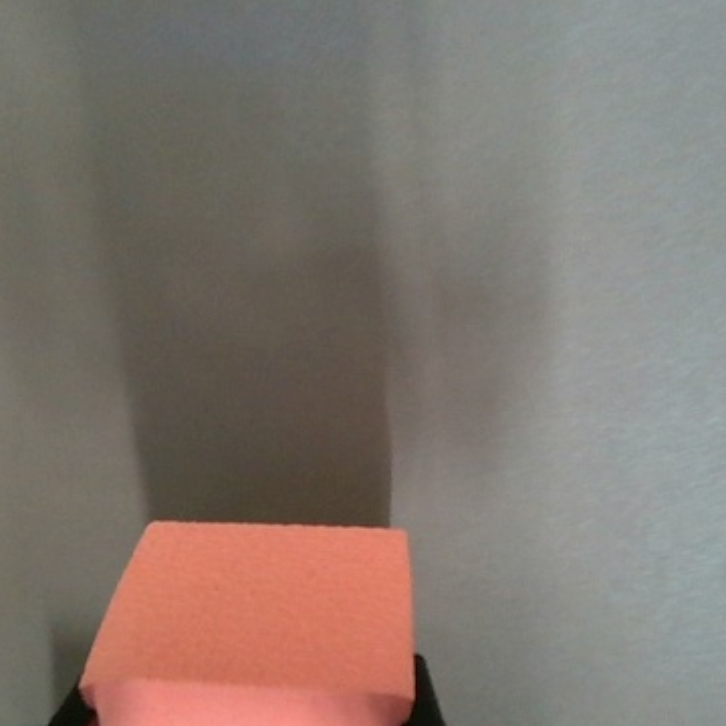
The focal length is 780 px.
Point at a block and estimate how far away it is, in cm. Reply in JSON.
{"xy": [251, 704], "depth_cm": 13.3}
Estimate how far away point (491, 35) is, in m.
0.163
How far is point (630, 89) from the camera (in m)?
0.160
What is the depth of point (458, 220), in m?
0.176
